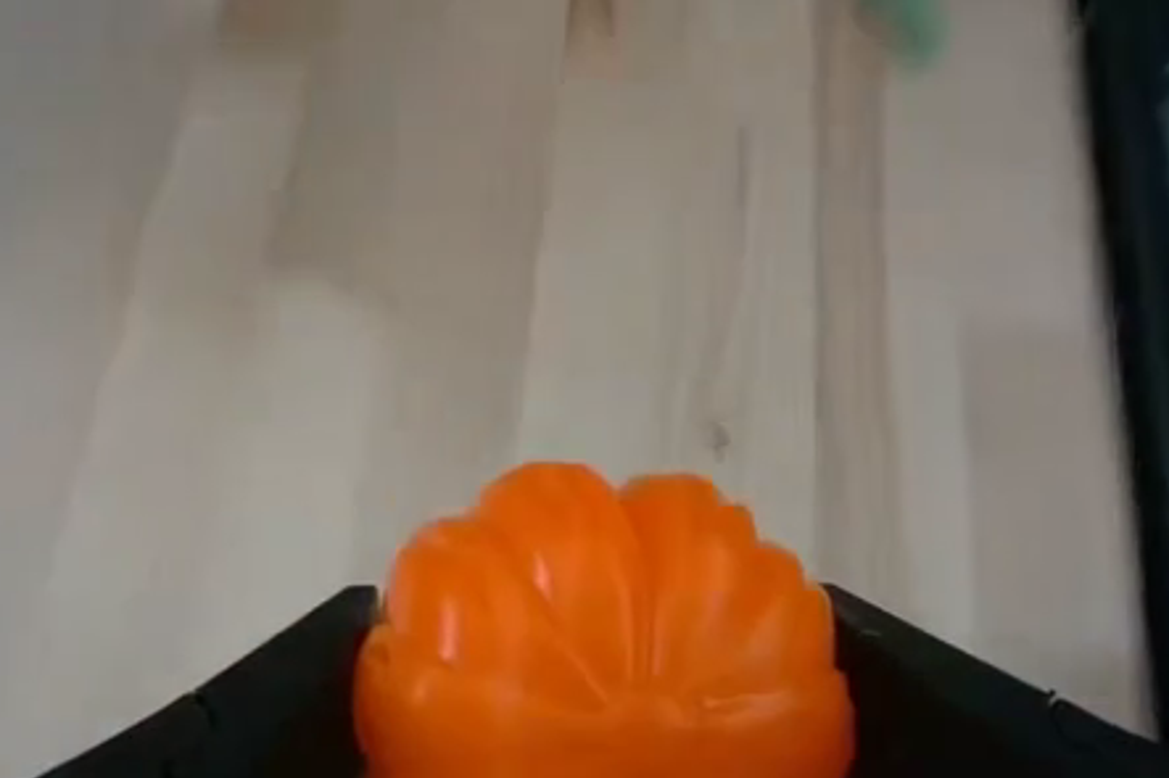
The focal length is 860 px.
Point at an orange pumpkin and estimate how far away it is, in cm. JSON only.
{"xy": [605, 737], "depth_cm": 7.1}
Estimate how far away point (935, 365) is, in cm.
26.9
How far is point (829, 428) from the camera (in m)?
0.264
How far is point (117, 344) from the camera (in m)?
0.280
